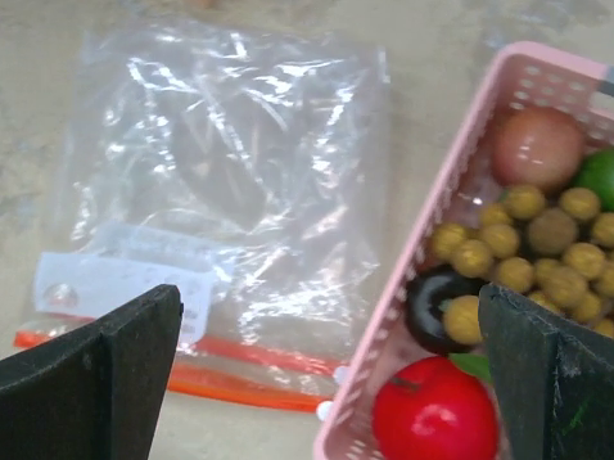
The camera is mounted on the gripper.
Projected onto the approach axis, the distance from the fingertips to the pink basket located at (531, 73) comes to 20.8 centimetres.
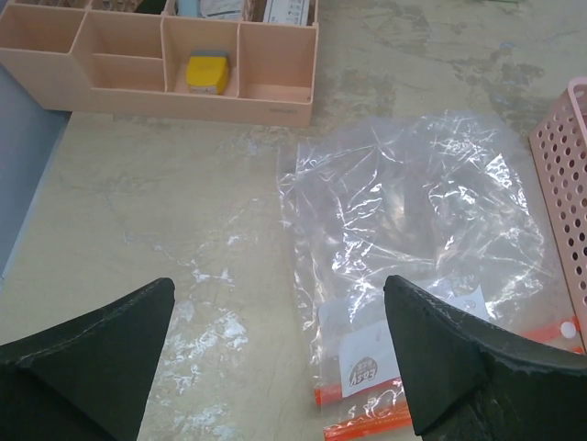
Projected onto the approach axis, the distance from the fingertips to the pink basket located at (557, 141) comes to 23.8 centimetres.
